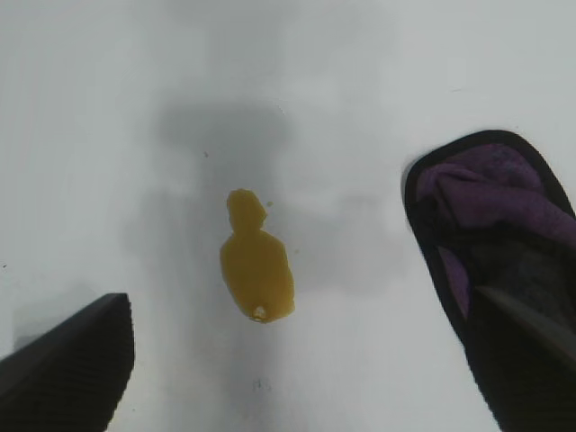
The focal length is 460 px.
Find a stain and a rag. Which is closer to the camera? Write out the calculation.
Stain: at (256, 270), depth ≈ 29.1 cm
Rag: at (494, 234), depth ≈ 24.4 cm
Depths: 24.4 < 29.1
Closer to the camera: rag
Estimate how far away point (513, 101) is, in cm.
26.1
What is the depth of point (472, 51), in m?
0.272
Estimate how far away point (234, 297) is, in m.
0.297
